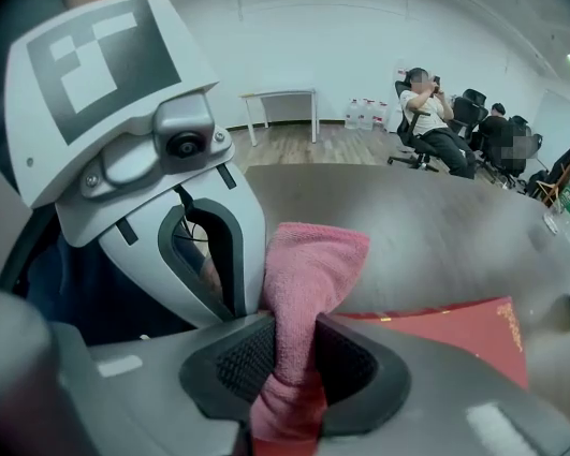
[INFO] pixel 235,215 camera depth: 9.7 cm
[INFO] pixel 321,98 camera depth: 225.4 cm
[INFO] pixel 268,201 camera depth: 27.4 cm
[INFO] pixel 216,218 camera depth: 9.3 cm
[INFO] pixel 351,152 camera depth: 183.5 cm
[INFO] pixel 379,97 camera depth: 199.9 cm
